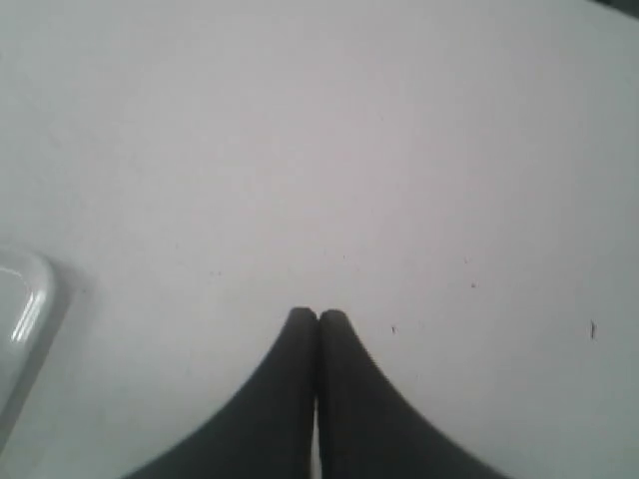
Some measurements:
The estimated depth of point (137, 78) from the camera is 41.4 centimeters.
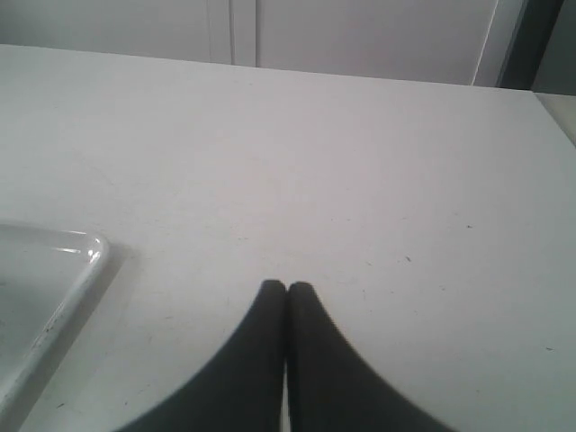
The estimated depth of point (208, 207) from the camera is 41.1 centimeters.
